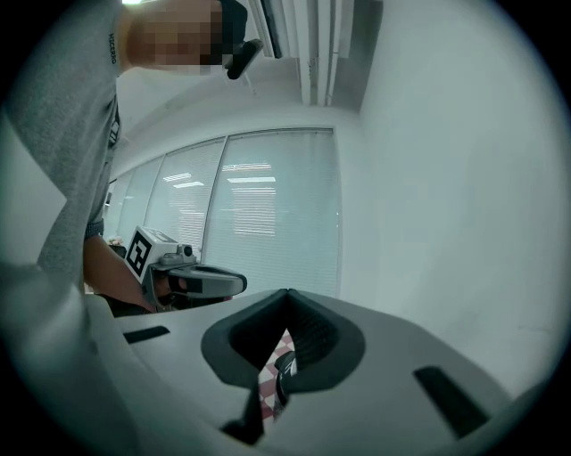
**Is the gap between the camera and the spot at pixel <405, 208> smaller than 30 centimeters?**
No

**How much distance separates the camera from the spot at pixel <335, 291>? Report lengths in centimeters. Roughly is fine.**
The depth is 82 centimeters.

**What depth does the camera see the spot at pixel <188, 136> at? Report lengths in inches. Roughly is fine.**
Roughly 51 inches.

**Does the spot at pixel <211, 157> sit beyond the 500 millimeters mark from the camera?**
Yes

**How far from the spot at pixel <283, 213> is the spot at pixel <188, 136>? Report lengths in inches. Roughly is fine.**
Around 64 inches, point to point.

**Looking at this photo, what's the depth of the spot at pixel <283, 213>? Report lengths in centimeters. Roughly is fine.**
Maybe 97 centimeters.

